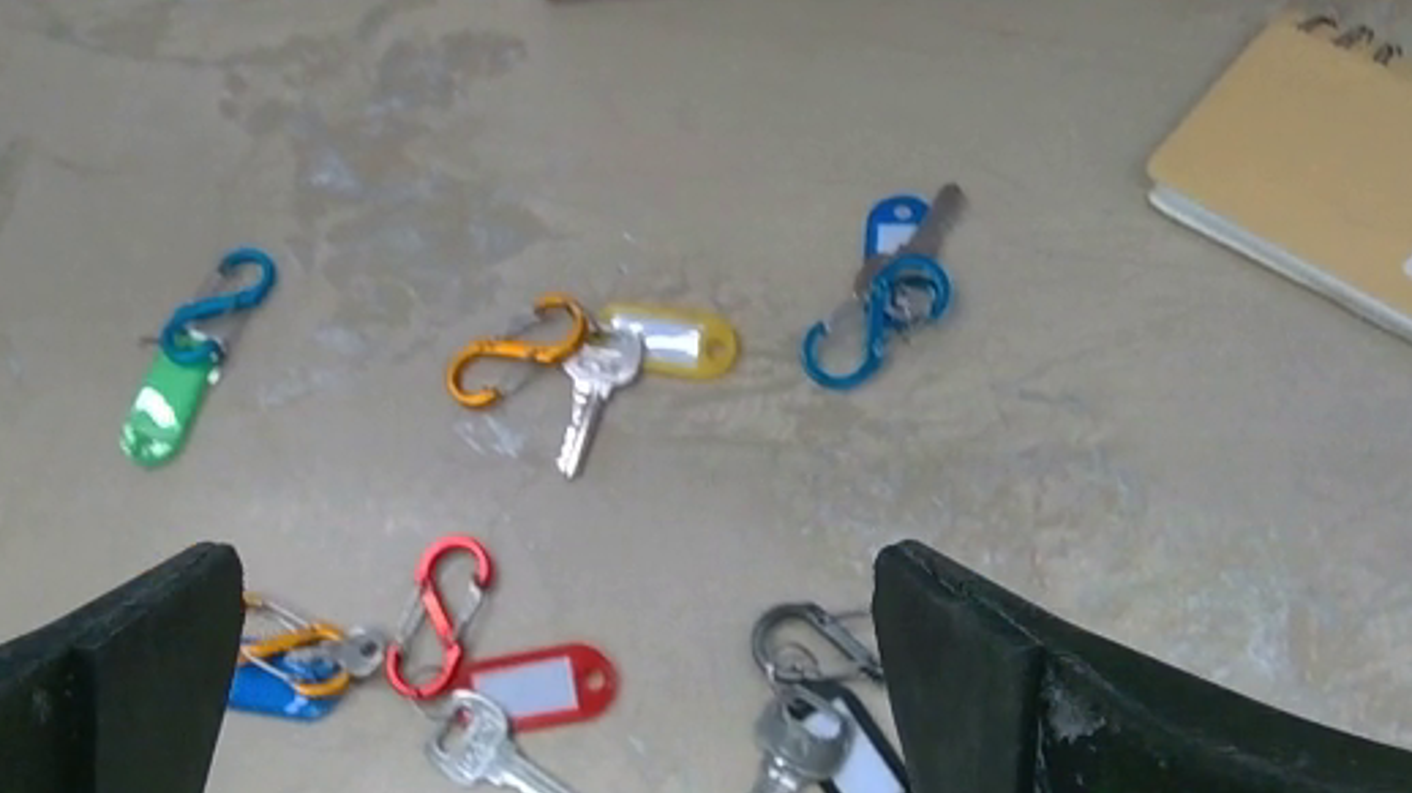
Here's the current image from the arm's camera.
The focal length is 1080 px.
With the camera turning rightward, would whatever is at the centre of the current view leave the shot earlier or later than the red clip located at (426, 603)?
later

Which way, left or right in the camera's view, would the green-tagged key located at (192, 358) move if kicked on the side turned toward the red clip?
left

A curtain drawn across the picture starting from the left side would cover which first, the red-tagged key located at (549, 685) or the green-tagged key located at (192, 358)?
the green-tagged key

